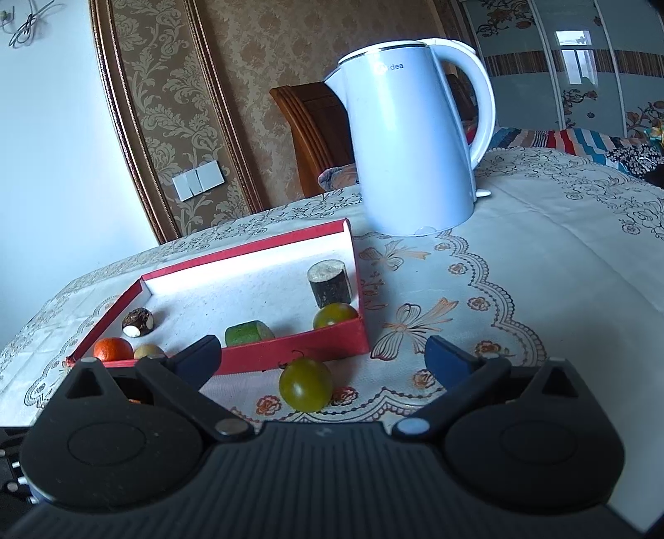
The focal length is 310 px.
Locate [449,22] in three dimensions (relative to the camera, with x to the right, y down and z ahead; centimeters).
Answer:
(114.0, -214.9, 197.3)

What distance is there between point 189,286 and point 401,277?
0.28 metres

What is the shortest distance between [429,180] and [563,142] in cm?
178.4

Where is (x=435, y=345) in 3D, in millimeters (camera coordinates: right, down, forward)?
(46, 34, 117)

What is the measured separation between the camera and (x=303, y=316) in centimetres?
27.2

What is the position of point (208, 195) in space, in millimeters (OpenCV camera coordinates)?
(-399, -235, 1022)

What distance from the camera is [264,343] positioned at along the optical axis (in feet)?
0.67

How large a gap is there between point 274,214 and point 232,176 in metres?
0.56

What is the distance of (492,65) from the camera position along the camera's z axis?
2502 millimetres

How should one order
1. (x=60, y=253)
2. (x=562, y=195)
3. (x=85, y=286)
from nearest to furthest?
(x=562, y=195) < (x=85, y=286) < (x=60, y=253)

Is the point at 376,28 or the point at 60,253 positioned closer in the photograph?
the point at 60,253

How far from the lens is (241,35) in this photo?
100.5 centimetres

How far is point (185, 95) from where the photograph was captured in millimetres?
893

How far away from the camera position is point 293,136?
117.5 centimetres

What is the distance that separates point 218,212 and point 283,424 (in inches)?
42.80

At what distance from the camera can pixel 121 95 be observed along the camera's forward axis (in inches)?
29.22

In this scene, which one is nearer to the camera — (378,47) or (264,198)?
(378,47)

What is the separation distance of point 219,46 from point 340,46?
0.69m

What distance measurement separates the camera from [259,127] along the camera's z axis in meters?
1.15

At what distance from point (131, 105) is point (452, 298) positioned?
1.06 m

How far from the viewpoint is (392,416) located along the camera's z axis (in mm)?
159

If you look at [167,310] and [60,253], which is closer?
[167,310]

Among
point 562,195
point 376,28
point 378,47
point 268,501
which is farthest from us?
point 376,28
